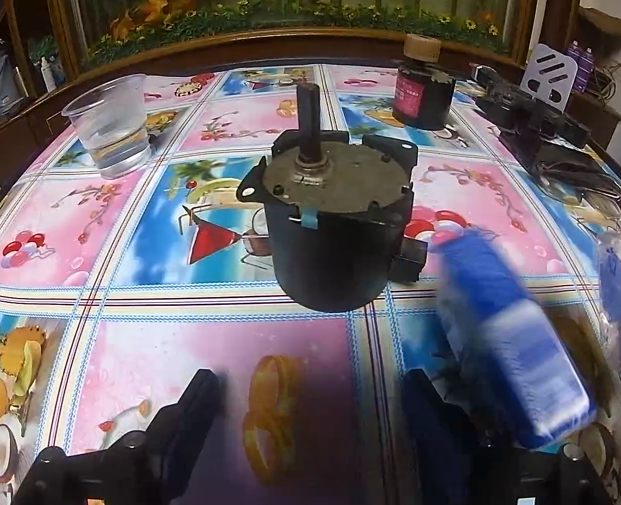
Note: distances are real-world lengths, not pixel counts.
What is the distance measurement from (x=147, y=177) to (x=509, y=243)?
0.885 ft

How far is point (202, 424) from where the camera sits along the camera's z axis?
9.5 cm

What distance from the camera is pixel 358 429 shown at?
10.7 cm

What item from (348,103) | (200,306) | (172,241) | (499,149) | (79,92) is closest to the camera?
(200,306)

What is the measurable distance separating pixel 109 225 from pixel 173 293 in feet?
0.297

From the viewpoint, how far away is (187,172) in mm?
230

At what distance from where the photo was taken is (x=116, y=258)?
0.169 m

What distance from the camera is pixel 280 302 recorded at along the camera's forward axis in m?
0.148

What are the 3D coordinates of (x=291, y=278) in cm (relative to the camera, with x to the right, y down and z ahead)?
(-0.8, 1.1, 13.8)

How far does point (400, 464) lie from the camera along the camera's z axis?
9.6 centimetres

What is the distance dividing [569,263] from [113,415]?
0.280 m

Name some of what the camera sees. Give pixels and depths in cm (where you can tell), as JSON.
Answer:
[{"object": "dark jar", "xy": [421, 91], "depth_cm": 25.7}, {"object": "single blue tissue pack", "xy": [513, 339], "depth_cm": 7.8}, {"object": "black motor", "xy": [338, 230], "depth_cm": 10.6}, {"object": "clear plastic cup", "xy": [112, 122]}]

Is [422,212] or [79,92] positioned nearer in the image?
[422,212]

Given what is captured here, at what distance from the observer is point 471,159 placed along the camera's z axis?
0.247 metres

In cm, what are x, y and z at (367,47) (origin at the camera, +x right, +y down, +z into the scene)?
(20.1, -74.2, 96.4)

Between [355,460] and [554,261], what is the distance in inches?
6.97

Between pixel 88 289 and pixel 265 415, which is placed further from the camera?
pixel 88 289

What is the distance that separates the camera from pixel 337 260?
0.118 metres
